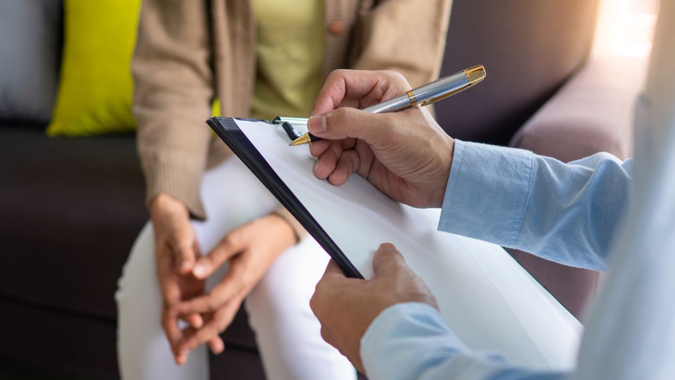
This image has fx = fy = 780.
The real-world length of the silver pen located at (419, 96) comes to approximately 15 centimetres.
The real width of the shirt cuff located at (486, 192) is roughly 7 centimetres.
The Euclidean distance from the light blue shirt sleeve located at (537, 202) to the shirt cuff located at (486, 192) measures 4 centimetres.
